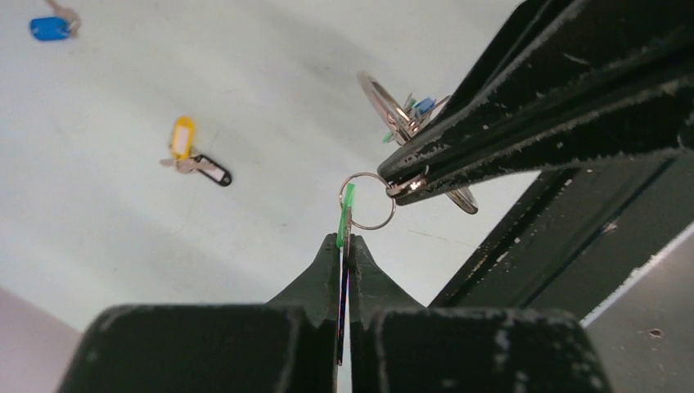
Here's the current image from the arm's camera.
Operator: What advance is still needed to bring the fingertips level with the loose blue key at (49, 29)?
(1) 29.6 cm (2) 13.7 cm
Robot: (1)
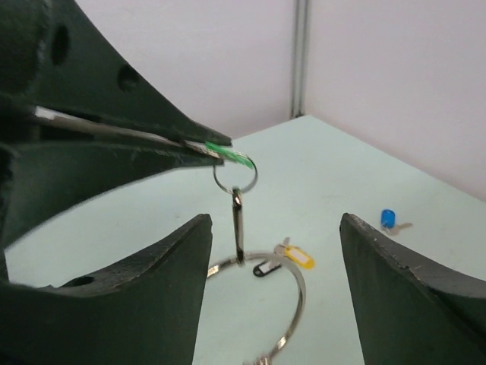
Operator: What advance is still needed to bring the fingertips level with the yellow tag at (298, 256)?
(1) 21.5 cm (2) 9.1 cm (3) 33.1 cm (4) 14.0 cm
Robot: (4)
